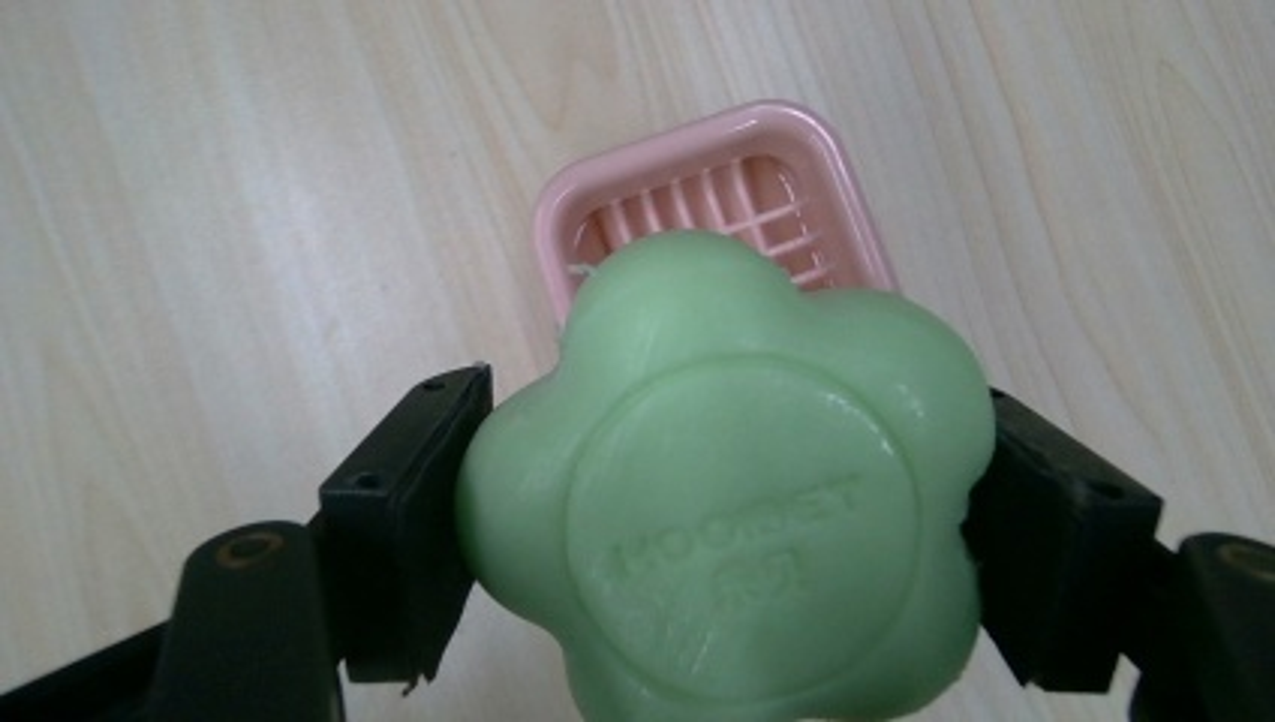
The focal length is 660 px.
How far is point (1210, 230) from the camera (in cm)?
20.0
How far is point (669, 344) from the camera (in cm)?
6.7
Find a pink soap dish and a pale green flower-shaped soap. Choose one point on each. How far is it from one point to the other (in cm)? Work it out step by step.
Pink soap dish: at (747, 175), depth ≈ 17.7 cm
Pale green flower-shaped soap: at (720, 479), depth ≈ 6.7 cm
Offset across the image ≈ 6.6 cm
Depth offset = 17.7 - 6.7 = 11.0 cm
Straight-line distance = √(offset across the image² + depth offset²) = √(6.6² + 11.0²) = 12.8 cm
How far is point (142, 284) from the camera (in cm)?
19.8
